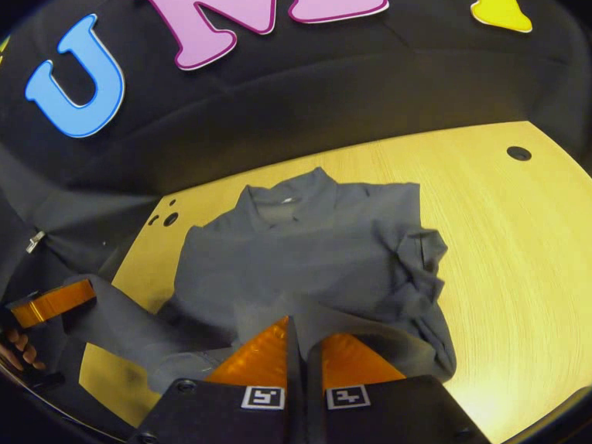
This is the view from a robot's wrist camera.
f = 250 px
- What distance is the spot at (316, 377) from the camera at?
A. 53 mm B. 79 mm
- B.
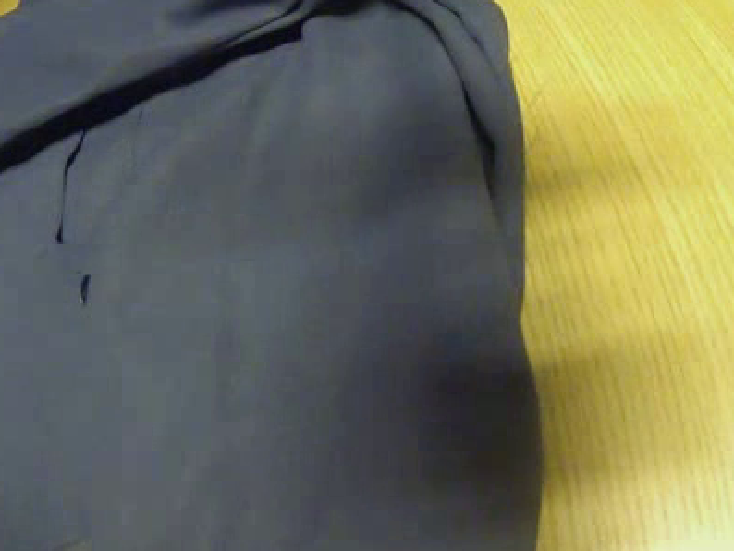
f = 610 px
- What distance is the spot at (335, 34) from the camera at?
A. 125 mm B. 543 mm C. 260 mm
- C.
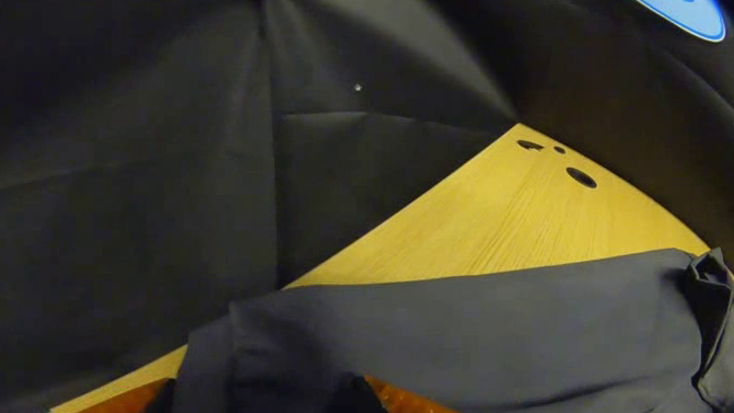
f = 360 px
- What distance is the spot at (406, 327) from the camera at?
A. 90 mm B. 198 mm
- B.
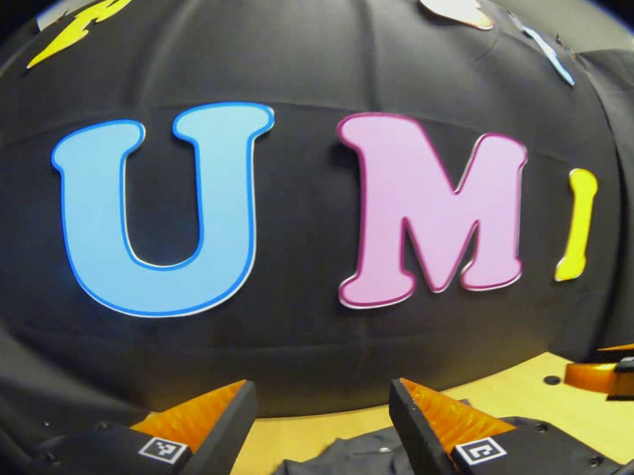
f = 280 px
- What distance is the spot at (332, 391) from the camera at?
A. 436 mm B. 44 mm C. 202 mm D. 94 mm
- A.
